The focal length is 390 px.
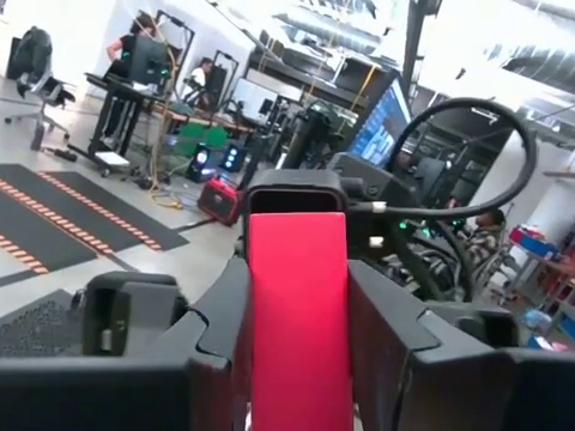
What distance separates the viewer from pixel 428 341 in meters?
0.066

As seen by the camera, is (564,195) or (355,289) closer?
(355,289)

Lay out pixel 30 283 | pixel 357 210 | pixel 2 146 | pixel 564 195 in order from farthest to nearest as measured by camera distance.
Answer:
pixel 564 195
pixel 2 146
pixel 30 283
pixel 357 210

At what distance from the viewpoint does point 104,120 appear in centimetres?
407.9

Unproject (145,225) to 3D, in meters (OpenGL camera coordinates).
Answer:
(-1.247, -0.089, -3.308)

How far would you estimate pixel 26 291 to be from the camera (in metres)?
1.915

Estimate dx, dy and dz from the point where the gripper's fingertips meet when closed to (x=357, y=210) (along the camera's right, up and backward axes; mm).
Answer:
(41, 23, -128)

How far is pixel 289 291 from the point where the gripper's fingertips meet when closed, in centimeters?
0.8

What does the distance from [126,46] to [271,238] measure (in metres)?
4.281

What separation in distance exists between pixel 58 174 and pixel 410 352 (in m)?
4.063

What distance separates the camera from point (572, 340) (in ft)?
14.350

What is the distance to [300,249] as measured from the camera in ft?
0.338

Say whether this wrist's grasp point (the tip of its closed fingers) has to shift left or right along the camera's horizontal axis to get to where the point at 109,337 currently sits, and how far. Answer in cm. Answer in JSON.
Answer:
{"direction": "left", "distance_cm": 8.1}

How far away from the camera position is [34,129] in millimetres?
4255

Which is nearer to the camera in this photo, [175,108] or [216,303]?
[216,303]

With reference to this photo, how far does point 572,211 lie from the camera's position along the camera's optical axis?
5954 mm

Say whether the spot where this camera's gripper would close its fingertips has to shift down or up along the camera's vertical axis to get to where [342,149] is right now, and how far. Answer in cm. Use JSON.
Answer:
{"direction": "up", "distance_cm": 17.8}

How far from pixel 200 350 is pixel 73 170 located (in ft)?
14.047

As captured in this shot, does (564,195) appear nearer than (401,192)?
No

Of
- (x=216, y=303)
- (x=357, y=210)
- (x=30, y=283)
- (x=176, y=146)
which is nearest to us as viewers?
(x=216, y=303)

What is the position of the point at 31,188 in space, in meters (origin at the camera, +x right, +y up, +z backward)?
(-2.089, 0.221, -2.984)

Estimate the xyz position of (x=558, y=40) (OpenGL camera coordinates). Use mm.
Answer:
(2291, 1489, -3491)

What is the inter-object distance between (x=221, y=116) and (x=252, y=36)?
1.293 metres

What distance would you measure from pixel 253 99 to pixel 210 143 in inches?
34.90

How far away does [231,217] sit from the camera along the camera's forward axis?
423.8cm

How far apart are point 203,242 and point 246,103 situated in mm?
2730

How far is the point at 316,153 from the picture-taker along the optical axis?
109.2cm
